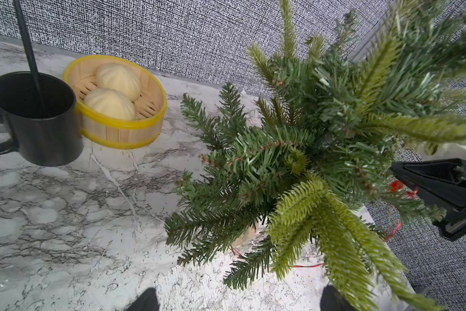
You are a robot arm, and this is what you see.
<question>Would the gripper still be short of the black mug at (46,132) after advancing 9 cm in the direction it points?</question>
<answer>Yes.</answer>
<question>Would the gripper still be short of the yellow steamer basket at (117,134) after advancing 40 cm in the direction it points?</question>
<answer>No.</answer>
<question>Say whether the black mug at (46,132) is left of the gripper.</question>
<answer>Yes.</answer>
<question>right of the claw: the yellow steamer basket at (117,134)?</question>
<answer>No.</answer>
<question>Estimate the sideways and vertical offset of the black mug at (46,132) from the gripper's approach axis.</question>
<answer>24.4 cm left, then 2.2 cm up.</answer>
